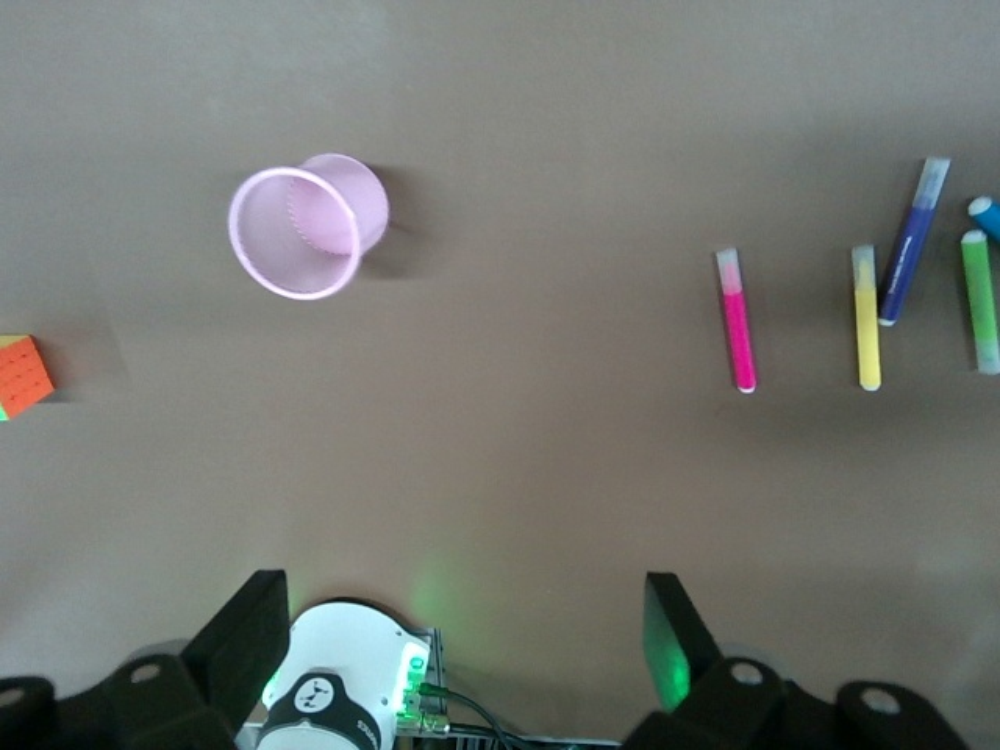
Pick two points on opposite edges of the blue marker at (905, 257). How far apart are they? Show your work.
Real size ≈ 12.8 cm
Opposite edges: (883, 323), (938, 159)
Size in pixels = √((938 − 883)² + (323 − 159)²) = 173 px
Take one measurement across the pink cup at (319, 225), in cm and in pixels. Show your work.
Real size ≈ 11.9 cm
Opposite edges: (235, 249), (388, 207)
Size in pixels = √((388 − 235)² + (249 − 207)²) = 159 px
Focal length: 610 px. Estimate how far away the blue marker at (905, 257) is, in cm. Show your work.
Distance = focal length × real size ÷ size in pixels = 610 × 12.8 ÷ 173 = 45.1 cm
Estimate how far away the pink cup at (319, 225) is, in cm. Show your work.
Distance = focal length × real size ÷ size in pixels = 610 × 11.9 ÷ 159 = 45.7 cm
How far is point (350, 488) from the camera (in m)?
0.619
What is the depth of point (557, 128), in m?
0.454
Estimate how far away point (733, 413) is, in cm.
55.5
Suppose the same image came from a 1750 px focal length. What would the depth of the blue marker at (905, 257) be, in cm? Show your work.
Distance = focal length × real size ÷ size in pixels = 1750 × 12.8 ÷ 173 = 129.5 cm
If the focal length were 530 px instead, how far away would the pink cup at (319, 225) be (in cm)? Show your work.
Distance = focal length × real size ÷ size in pixels = 530 × 11.9 ÷ 159 = 39.7 cm
